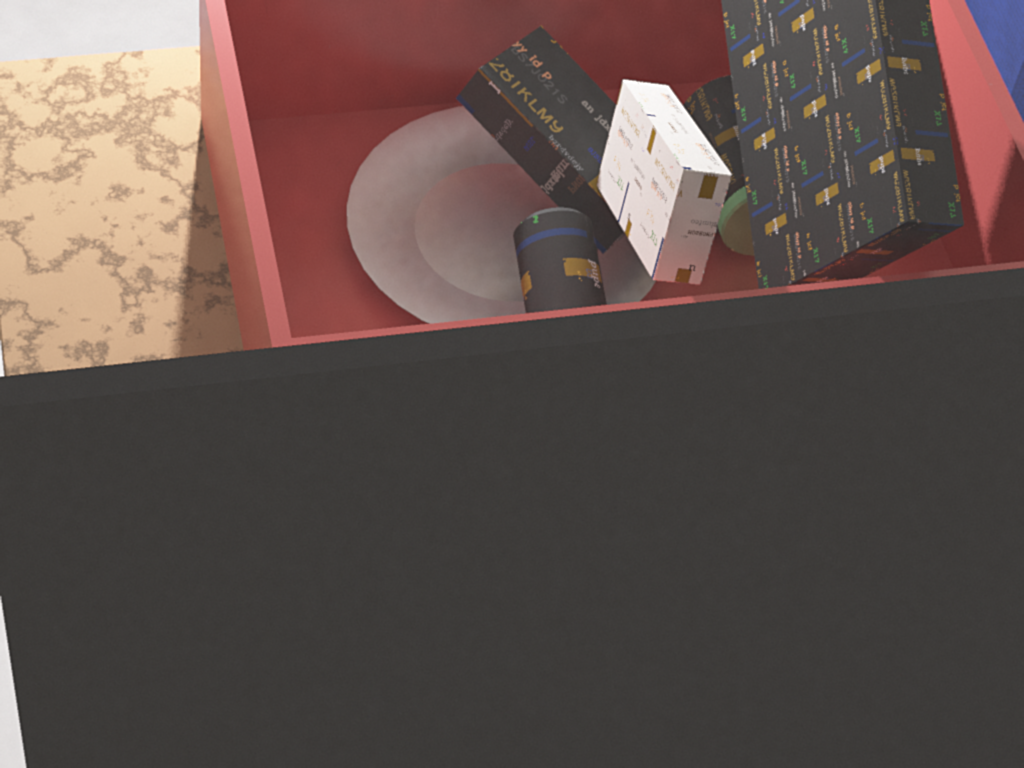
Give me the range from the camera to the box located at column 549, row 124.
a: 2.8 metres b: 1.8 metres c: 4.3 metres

b: 1.8 metres

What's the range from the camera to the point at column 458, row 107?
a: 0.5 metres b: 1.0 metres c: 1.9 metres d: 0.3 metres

c: 1.9 metres

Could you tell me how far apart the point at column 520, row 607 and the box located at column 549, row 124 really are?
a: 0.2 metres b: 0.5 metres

b: 0.5 metres

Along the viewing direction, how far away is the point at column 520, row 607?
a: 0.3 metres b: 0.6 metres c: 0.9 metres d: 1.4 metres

d: 1.4 metres

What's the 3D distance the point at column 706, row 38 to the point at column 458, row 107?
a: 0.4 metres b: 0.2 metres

b: 0.2 metres

